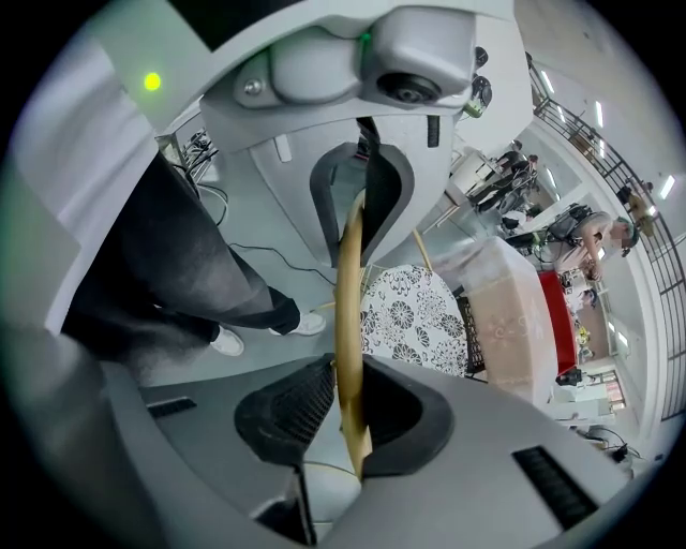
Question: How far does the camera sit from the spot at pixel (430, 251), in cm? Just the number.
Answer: 141.0

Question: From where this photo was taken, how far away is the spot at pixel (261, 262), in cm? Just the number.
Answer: 82.1

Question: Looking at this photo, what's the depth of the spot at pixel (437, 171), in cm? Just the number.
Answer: 6.6

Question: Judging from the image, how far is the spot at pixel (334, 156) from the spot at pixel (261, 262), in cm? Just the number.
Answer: 88.8

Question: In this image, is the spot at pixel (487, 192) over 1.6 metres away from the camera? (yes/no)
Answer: yes

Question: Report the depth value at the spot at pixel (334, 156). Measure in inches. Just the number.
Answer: 2.4

